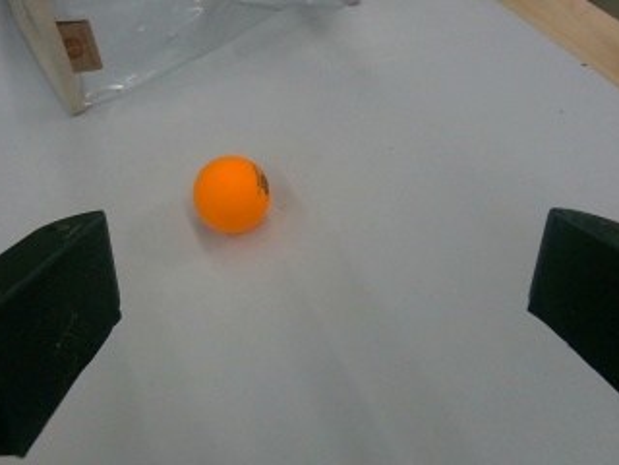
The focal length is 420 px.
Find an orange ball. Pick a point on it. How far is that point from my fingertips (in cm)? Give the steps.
Where the fingertips would meet: at (326, 256), depth ~ 11.2 cm
Orange ball: at (233, 194), depth ~ 20.7 cm
Ahead = object depth - fingertip depth = 20.7 - 11.2 = 9.5 cm
Right of the fingertips ~ -3.8 cm
Down from the fingertips ~ -2.5 cm
Distance = sqrt(ahead**2 + right**2 + down**2) = sqrt(9.5**2 + (-3.8)**2 + (-2.5)**2) = 10.5 cm
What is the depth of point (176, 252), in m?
0.227
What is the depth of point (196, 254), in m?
0.226
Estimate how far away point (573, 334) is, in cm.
7.9
